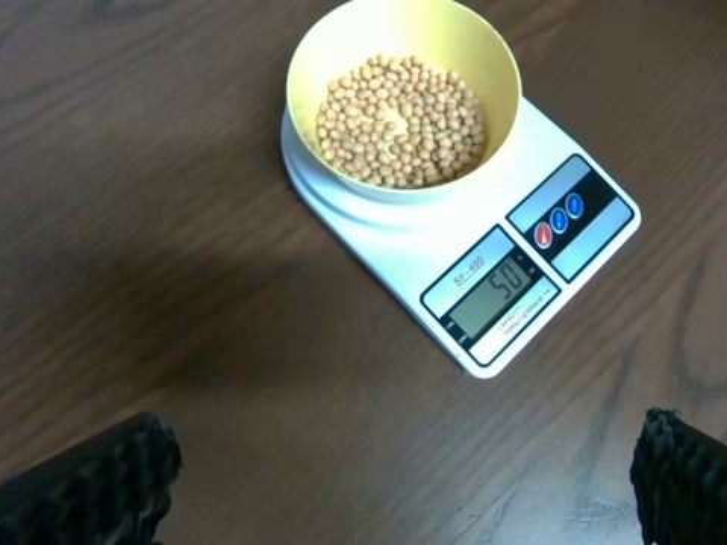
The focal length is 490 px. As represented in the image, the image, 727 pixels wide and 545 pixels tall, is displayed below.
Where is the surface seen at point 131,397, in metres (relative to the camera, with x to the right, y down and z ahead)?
(-0.130, 0.070, 0.288)

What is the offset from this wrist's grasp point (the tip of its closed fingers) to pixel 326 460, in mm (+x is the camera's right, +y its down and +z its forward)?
(-28, 70, 177)

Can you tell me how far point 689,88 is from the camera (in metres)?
0.337

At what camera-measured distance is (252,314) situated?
300mm

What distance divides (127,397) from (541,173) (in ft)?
0.906

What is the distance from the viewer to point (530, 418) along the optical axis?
273mm

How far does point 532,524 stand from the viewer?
0.842ft

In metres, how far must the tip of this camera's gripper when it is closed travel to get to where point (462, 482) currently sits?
0.194

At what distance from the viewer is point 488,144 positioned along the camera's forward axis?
0.275m

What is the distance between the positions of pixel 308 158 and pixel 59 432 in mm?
204

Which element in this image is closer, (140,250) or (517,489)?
(517,489)

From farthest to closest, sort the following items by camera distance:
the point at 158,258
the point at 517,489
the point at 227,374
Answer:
the point at 158,258 > the point at 227,374 > the point at 517,489

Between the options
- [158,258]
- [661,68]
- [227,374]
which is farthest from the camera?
[661,68]

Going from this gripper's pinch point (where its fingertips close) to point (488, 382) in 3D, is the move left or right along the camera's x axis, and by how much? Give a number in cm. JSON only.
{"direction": "right", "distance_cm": 6.5}

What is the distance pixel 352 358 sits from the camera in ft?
0.948

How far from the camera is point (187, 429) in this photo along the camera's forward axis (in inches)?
11.08

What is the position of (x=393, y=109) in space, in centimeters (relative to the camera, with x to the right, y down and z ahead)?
(1.8, -9.5, 28.8)

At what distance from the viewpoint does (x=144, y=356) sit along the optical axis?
29.5cm

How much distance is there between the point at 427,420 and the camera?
0.905 ft

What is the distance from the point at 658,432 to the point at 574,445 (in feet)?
0.672

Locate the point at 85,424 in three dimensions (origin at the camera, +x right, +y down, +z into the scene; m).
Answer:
(-0.153, 0.084, 0.285)

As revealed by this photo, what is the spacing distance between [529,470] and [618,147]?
22.2cm

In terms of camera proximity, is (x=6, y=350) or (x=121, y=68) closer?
(x=6, y=350)

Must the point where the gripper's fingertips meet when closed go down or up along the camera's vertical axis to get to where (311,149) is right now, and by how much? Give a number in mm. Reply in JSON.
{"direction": "up", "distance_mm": 98}

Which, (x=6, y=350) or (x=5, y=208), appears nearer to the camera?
(x=6, y=350)

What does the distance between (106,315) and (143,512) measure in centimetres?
24.2

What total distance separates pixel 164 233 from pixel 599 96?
1.019 ft
